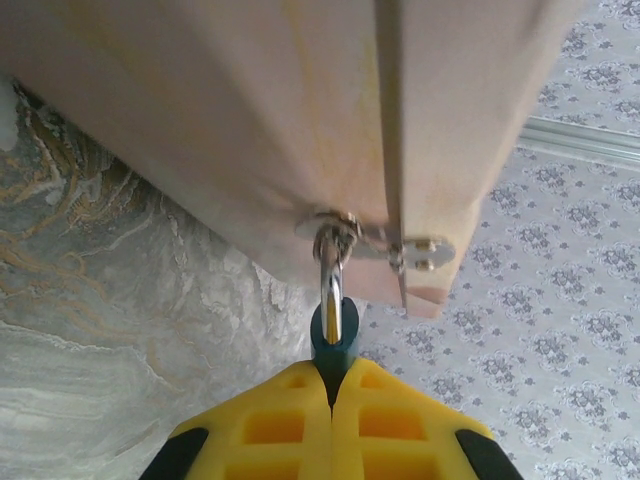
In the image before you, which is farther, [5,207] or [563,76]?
[563,76]

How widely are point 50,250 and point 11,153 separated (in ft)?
0.10

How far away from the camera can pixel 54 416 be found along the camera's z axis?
127 millimetres

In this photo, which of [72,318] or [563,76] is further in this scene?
[563,76]

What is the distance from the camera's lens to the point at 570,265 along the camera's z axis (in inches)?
25.41

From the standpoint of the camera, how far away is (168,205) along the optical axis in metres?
0.15

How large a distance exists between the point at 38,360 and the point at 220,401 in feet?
0.46

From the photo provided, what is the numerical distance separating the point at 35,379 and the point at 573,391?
69.6 cm

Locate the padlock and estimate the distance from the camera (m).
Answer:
[347,345], 0.083 m

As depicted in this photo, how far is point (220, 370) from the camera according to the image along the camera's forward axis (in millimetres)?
227

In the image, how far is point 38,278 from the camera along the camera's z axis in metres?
0.11

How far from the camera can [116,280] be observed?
0.14 metres

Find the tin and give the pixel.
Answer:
(201, 120)

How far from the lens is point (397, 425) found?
0.07 m

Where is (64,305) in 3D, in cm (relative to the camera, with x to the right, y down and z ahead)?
(-7.9, 2.0, 11.8)

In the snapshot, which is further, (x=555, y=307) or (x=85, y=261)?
(x=555, y=307)

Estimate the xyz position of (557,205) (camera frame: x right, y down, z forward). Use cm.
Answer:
(40.4, -6.1, 67.6)

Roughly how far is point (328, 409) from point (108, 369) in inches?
4.36

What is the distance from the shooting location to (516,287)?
656 millimetres
